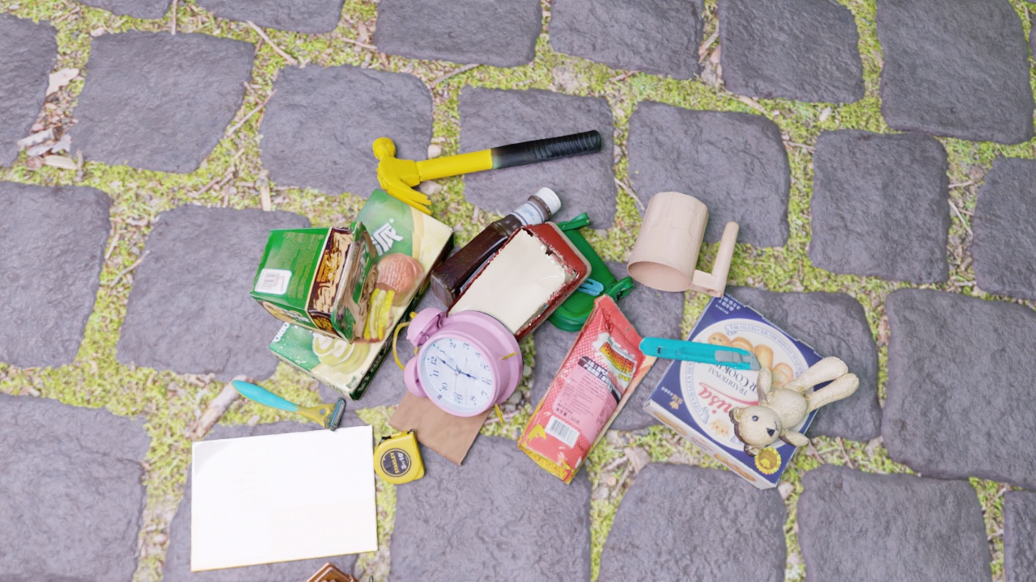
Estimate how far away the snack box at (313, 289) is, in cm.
81.3
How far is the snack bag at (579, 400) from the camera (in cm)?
88.5
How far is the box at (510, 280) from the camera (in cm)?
86.2
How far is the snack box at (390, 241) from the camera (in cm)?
90.3
